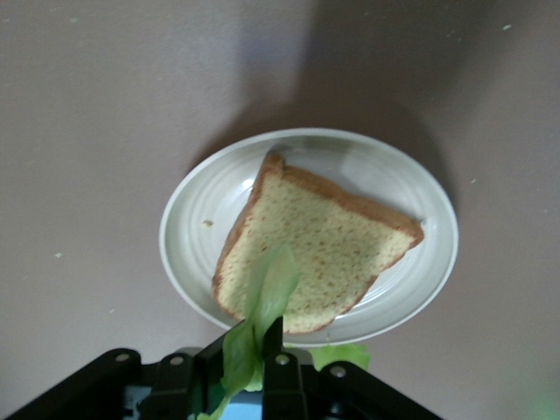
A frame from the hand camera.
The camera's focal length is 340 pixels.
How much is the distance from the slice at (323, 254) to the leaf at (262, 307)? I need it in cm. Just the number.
10.3
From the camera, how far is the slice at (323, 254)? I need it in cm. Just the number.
23.1
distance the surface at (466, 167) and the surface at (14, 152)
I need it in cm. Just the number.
29.6
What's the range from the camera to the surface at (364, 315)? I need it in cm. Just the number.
28.1
